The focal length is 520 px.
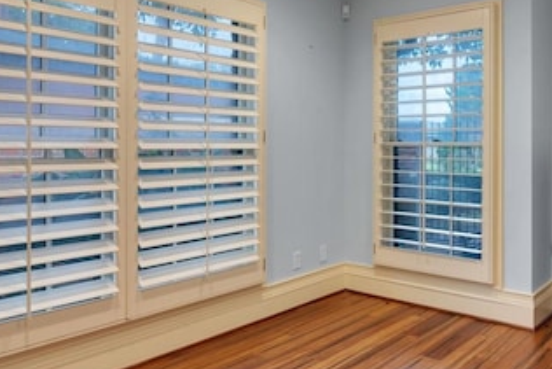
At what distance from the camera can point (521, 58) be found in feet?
10.2

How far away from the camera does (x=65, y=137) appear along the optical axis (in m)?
2.73

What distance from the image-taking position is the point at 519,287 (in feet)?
10.6

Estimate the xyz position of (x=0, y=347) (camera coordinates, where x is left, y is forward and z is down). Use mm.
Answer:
(1163, 2580, 698)

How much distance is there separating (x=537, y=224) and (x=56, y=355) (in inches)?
112

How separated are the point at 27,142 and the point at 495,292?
285 cm

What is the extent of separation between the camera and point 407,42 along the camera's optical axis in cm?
373

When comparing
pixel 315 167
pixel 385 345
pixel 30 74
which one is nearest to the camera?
pixel 30 74

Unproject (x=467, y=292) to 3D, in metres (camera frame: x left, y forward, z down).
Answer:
(-1.35, 3.50, 0.76)

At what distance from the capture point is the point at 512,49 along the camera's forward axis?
3154 mm

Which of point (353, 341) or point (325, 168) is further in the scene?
point (325, 168)

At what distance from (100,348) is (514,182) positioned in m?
2.60

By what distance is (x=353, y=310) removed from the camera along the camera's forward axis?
149 inches

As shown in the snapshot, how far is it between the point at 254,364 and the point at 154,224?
94 centimetres

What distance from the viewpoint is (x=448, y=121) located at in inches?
138

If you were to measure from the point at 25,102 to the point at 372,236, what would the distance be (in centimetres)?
253

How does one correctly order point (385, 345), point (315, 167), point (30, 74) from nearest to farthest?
point (30, 74)
point (385, 345)
point (315, 167)

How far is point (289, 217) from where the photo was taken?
12.6 ft

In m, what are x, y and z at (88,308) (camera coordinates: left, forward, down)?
(0.90, 2.84, 0.60)

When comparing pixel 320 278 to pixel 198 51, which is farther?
pixel 320 278

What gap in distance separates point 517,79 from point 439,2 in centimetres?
85

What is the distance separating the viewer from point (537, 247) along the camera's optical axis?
3225 millimetres

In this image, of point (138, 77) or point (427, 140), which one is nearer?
point (138, 77)
